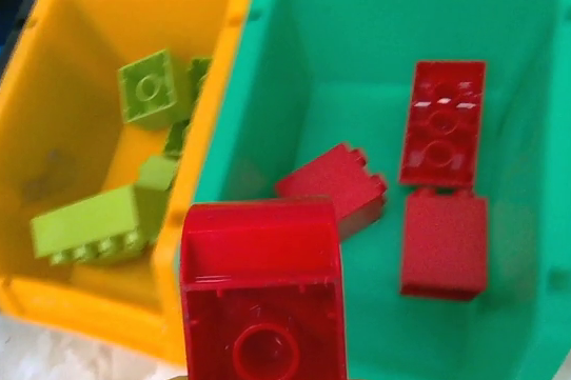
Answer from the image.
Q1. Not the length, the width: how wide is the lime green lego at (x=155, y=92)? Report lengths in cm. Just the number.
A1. 3.8

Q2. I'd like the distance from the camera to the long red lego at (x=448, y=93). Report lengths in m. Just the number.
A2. 0.196

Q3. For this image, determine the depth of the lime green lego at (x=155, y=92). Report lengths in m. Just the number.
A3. 0.215

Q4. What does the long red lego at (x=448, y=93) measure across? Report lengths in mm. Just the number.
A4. 32

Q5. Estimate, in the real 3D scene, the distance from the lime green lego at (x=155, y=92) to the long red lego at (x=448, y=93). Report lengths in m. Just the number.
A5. 0.146

